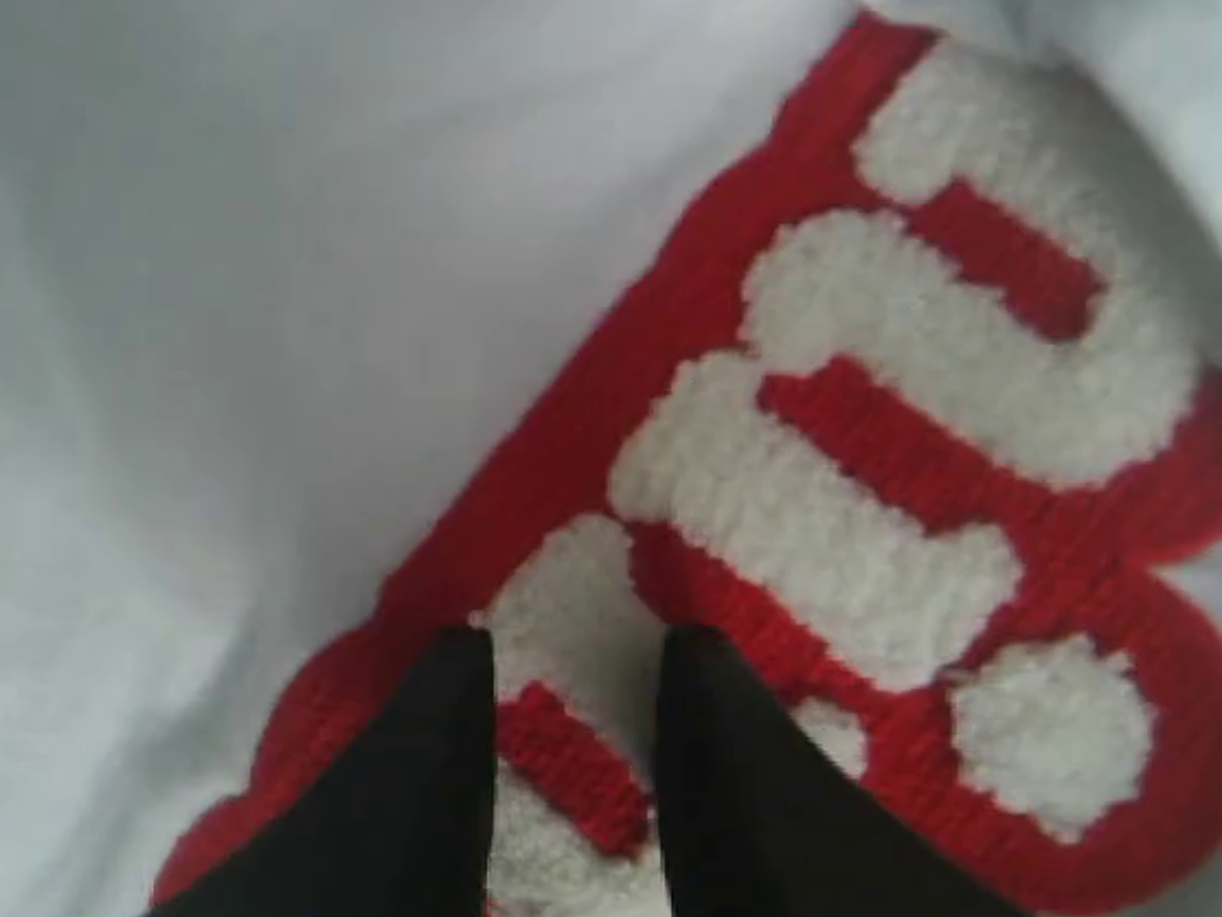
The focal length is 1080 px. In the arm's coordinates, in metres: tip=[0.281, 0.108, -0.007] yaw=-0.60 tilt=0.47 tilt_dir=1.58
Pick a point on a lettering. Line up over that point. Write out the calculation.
Lettering: pixel (841, 536)
Spot straight below the gripper: (569, 693)
Gap right in the picture ≈ 0.028 m
Gap up in the picture ≈ 0.019 m
Picture right, in the arm's axes = (cos(yaw), sin(yaw)) = (cos(-0.60), sin(-0.60)) = (0.825, -0.565)
Picture up, in the arm's axes = (-sin(yaw), cos(yaw)) = (0.565, 0.825)
Move = gap right × picture right + gap up × picture up = 0.028 × (0.825, -0.565) + 0.019 × (0.565, 0.825) = (0.034, 0.000) m
New position = tip + move = (0.281, 0.108) + (0.034, 0.000) = (0.315, 0.108) m
Length of the move = √(0.034² + 0.000²) = 0.034 m
Lined up before moving (within 0.02 m)? 0.034 ≥ 0.02, so no
